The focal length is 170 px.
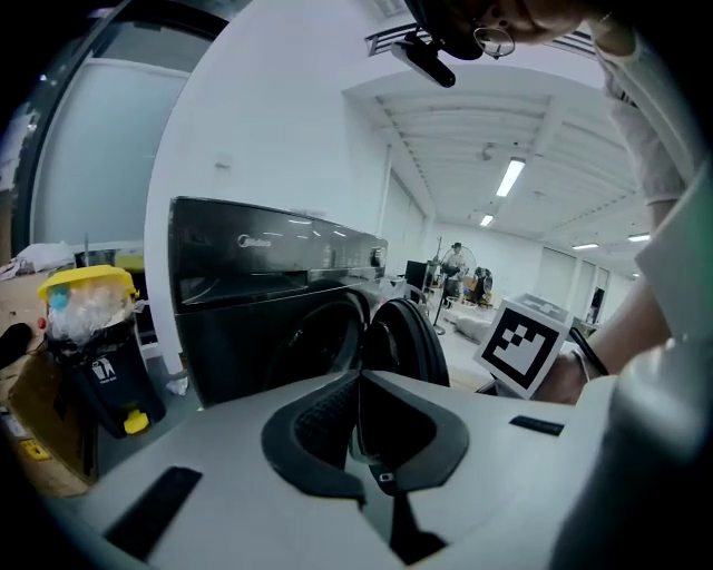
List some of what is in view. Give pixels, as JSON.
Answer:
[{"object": "yellow-lidded bin", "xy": [89, 324]}]

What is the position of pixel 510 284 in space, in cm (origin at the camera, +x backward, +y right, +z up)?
(-438.1, 503.5, 6.0)

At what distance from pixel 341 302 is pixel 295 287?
0.143 metres

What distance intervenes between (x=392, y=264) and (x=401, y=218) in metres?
1.001

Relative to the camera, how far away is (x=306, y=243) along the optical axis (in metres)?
0.282

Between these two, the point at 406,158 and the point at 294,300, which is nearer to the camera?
the point at 294,300

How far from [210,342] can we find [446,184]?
439.3 cm

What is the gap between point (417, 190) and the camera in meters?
3.509

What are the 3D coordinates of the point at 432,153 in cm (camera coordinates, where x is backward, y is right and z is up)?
(-221.0, 125.3, 220.2)

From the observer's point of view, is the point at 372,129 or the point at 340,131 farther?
the point at 372,129

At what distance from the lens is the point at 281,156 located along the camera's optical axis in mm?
953

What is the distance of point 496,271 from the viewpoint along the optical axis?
4.588 meters

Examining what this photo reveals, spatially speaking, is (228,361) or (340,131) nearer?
(228,361)

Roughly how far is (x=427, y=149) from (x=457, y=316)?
9.645 feet

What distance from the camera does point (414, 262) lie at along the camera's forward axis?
312.6 cm

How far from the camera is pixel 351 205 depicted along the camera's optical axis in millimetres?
1744

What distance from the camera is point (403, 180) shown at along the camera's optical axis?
2972mm

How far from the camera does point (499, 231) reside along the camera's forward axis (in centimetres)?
449.9
